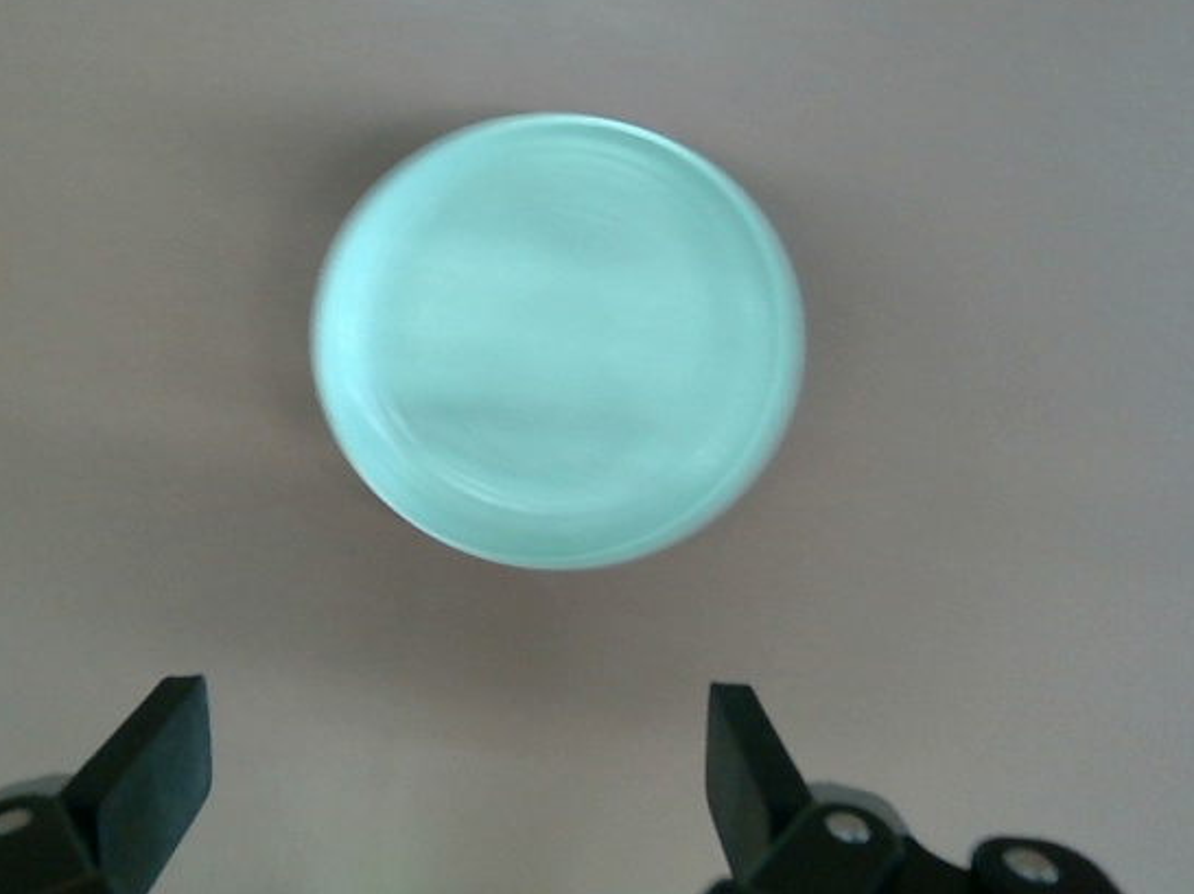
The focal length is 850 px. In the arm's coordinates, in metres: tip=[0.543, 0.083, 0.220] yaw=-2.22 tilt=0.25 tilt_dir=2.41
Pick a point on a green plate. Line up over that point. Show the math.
Green plate: pixel (558, 337)
Where the gripper would land: (501, 347)
Gap right in the image ~ 0.025 m
Gap up in the image ~ 0.005 m
Image right, in the arm's axes = (cos(yaw), sin(yaw)) = (cos(-2.22), sin(-2.22)) = (-0.605, -0.797)
Image up, in the arm's axes = (-sin(yaw), cos(yaw)) = (0.797, -0.605)
Move = gap right * image right + gap up * image up = 0.025 * (-0.605, -0.797) + 0.005 * (0.797, -0.605) = (-0.011, -0.023) m
Target = tip + move = (0.543, 0.083) + (-0.011, -0.023) = (0.532, 0.060) m
Length of the move = sqrt((-0.011)**2 + (-0.023)**2) = 0.025 m
Lined up already (within 0.02 m)? 0.025 >= 0.02, so no
